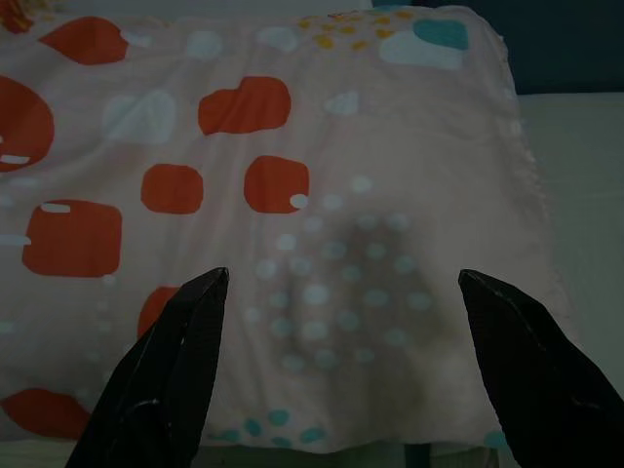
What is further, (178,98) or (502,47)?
(502,47)

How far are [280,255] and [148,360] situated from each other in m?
0.200

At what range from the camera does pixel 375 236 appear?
0.271 metres

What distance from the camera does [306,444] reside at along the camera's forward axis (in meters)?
0.271

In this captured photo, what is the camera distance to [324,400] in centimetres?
26.2

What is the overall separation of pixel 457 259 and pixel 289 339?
0.123 metres

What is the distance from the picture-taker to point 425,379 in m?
0.251

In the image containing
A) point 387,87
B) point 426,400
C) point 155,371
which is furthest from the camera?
point 387,87

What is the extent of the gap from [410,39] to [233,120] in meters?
0.173

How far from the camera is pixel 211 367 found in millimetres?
95

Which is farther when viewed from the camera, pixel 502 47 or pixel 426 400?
pixel 502 47

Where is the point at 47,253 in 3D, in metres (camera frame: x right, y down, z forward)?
(-0.174, 0.015, 0.261)

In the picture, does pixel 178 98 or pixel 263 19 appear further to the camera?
pixel 263 19

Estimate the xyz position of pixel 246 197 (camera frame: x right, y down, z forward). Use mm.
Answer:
(-48, -23, 285)

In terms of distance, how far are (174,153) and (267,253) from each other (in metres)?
0.102

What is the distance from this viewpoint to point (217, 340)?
4.02 inches

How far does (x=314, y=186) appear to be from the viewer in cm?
28.4

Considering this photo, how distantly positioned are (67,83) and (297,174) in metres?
0.186

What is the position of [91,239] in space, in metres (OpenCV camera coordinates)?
(-0.150, 0.006, 0.269)

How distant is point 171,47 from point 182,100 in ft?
0.214

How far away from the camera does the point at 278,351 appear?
266 millimetres

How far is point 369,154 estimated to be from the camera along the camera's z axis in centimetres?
29.1

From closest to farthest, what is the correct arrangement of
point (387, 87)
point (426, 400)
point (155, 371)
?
1. point (155, 371)
2. point (426, 400)
3. point (387, 87)
